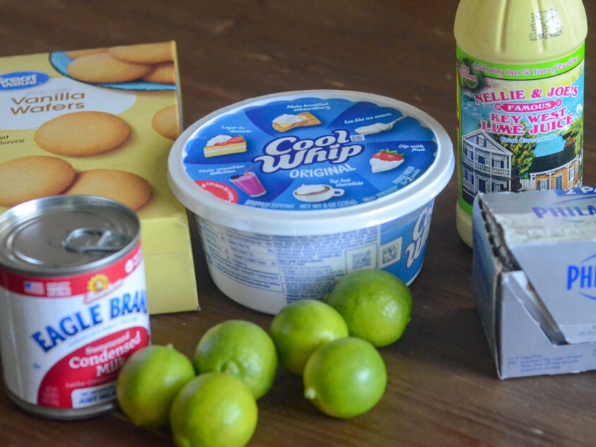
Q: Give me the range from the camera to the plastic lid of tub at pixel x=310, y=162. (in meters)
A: about 0.728 m
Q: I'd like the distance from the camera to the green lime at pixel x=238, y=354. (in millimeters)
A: about 623 mm
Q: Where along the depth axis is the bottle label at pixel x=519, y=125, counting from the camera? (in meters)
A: about 0.714 m
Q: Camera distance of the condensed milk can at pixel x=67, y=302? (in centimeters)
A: about 61.0 cm
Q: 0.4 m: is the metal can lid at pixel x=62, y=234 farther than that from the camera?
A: yes
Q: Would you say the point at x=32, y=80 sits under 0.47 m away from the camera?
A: no
